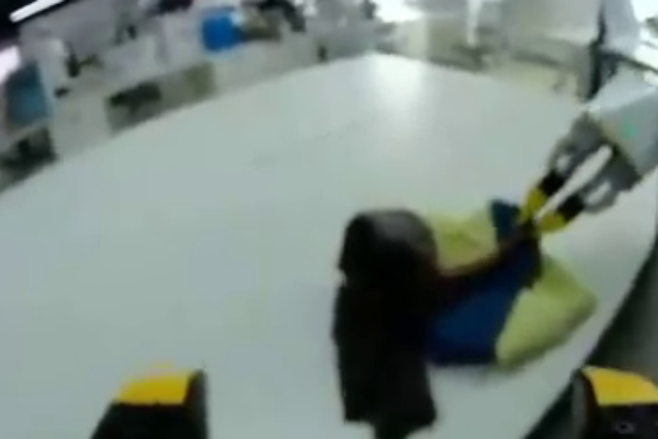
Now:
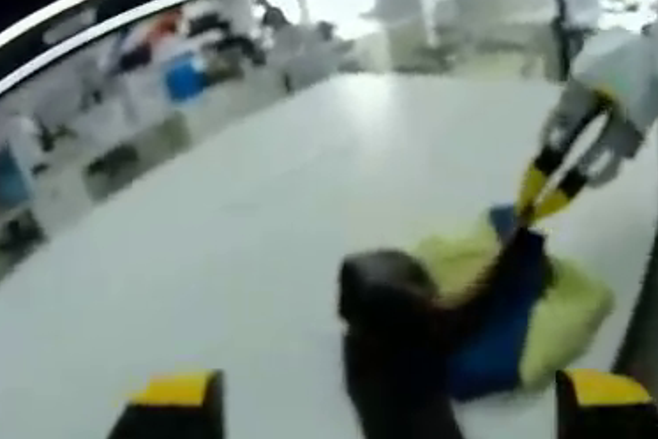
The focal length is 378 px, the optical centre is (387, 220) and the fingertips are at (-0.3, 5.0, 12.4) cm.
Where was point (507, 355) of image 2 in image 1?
[486, 332]
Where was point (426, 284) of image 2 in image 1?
[431, 248]
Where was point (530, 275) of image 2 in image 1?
[520, 267]
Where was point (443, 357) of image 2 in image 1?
[426, 323]
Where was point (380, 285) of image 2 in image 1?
[396, 241]
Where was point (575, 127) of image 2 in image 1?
[581, 157]
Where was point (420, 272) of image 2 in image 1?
[429, 236]
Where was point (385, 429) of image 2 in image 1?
[362, 379]
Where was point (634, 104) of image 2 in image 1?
[637, 153]
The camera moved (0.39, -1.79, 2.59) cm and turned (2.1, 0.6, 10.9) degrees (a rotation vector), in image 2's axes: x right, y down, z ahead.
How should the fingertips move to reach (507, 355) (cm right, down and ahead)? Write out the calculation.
Same point in image 1: (486, 332)
Lens distortion: too large to triangulate
Depth ≈ 26.1 cm
Right of the camera ≈ 9.0 cm
Down from the camera ≈ 10.1 cm
Offset = (right, down, depth) − fingertips = (9.0, 10.1, 26.1) − (-0.3, 5.0, 12.4) = (9.3, 5.1, 13.7) cm
Between the fingers? no
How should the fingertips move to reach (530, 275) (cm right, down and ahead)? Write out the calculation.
Same point in image 1: (520, 267)
Lens distortion: too large to triangulate
Depth ≈ 31.9 cm
Right of the camera ≈ 12.8 cm
Down from the camera ≈ 4.9 cm
Offset = (right, down, depth) − fingertips = (12.8, 4.9, 31.9) − (-0.3, 5.0, 12.4) = (13.1, -0.1, 19.5) cm
Between the fingers? no
